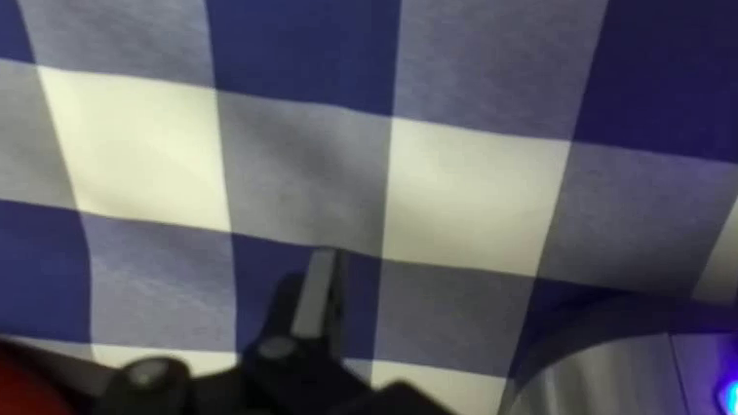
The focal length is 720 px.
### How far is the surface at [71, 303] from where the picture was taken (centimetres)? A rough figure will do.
That's 21 cm.

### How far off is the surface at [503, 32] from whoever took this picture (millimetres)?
It's 146 mm away.

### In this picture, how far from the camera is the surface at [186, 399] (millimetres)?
I'd say 105 mm.

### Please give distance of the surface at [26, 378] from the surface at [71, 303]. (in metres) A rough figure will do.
Around 0.03 m, point to point.

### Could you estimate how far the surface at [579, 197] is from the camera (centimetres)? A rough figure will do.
Estimated at 17 cm.

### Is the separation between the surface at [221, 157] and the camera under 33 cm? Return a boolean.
True

